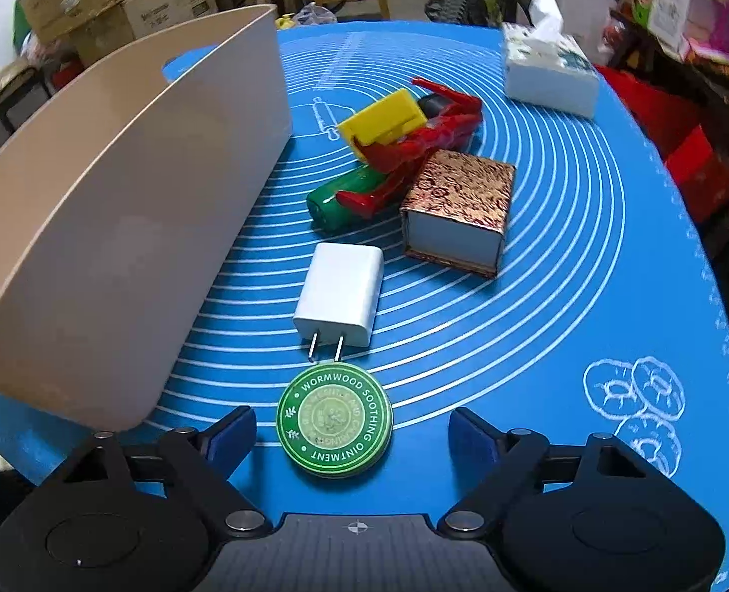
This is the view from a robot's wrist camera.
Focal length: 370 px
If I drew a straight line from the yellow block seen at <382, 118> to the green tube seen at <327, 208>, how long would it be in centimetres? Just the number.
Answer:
6.0
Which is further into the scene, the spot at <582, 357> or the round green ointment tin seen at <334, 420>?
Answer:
spot at <582, 357>
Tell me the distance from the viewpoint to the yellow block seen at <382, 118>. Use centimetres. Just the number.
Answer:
17.2
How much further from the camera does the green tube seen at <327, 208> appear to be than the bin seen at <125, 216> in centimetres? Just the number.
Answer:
8.5
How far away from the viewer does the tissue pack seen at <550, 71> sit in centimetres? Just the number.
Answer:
26.0
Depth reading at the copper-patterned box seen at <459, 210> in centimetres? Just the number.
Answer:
17.4
